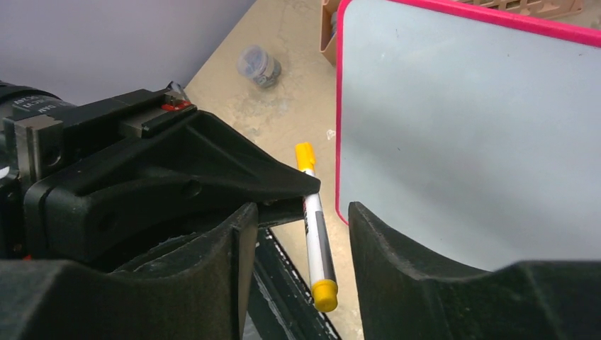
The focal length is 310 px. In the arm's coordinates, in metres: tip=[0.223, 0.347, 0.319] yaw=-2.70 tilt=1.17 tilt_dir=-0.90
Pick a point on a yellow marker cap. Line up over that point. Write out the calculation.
Yellow marker cap: at (324, 290)
Spot straight below the gripper: (314, 209)
Gap right in the image ≈ 0.019 m
Gap up in the image ≈ -0.035 m
Image right, in the arm's axes = (cos(yaw), sin(yaw)) = (cos(-2.70), sin(-2.70)) = (-0.904, -0.427)
Image up, in the arm's axes = (-sin(yaw), cos(yaw)) = (0.427, -0.904)
Move = gap right × image right + gap up × image up = 0.019 × (-0.904, -0.427) + (-0.035) × (0.427, -0.904) = (-0.032, 0.024) m
New position = tip + move = (0.223, 0.347) + (-0.032, 0.024) = (0.191, 0.371) m
Distance to move = √((-0.032)² + 0.024²) = 0.040 m
Already lined up (within 0.02 m)? 0.040 ≥ 0.02, so no
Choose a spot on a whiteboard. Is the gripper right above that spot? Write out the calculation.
Whiteboard: at (468, 156)
Spot straight below the gripper: (314, 209)
Gap right in the image ≈ 0.075 m
Gap up in the image ≈ 0.045 m
Image right, in the arm's axes = (cos(yaw), sin(yaw)) = (cos(-2.70), sin(-2.70)) = (-0.904, -0.427)
Image up, in the arm's axes = (-sin(yaw), cos(yaw)) = (0.427, -0.904)
Move = gap right × image right + gap up × image up = 0.075 × (-0.904, -0.427) + 0.045 × (0.427, -0.904) = (-0.049, -0.073) m
New position = tip + move = (0.223, 0.347) + (-0.049, -0.073) = (0.174, 0.274) m
Distance to move = √((-0.049)² + (-0.073)²) = 0.088 m
Lined up (within 0.02 m)? 0.088 ≥ 0.02, so no
